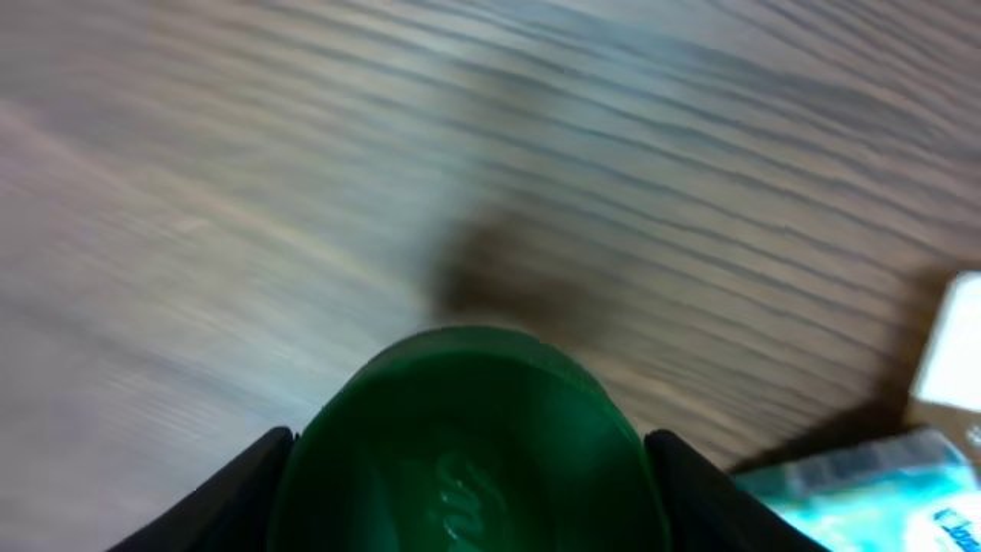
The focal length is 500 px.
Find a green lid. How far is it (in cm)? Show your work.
Position in the image: (468, 453)
Edge pixels: (299, 439), (638, 439)
Apparent size = 638 - 299 = 339 px
Actual size ≈ 5.7 cm
Distance from the camera = focal length * actual size / apparent size = 500 * 5.7 / 339 = 8.4 cm
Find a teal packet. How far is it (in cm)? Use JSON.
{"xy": [853, 496], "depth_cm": 15.7}
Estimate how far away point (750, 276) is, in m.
0.17
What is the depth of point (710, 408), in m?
0.19
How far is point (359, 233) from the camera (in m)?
0.18
